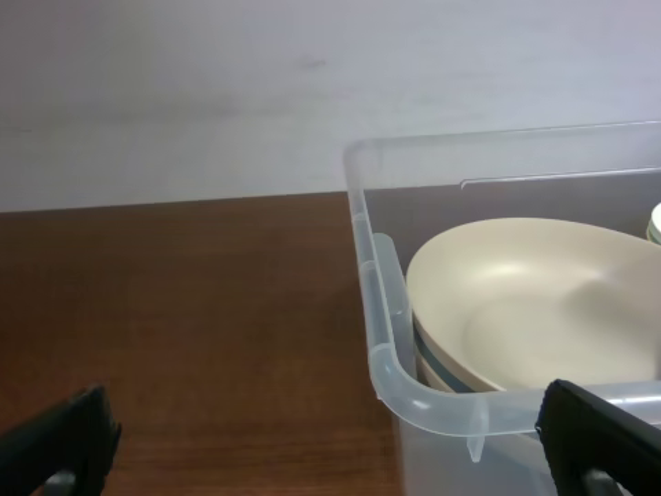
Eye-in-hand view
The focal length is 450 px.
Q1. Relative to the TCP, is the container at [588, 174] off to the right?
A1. yes

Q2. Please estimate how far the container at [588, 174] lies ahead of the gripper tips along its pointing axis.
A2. Roughly 0.294 m ahead of the tips.

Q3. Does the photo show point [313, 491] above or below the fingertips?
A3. Point [313, 491] appears below the fingertips in the photo.

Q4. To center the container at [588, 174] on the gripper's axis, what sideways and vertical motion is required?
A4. Move the gripper 0.215 m to the right and 0.036 m down.

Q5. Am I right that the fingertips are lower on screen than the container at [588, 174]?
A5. Yes.

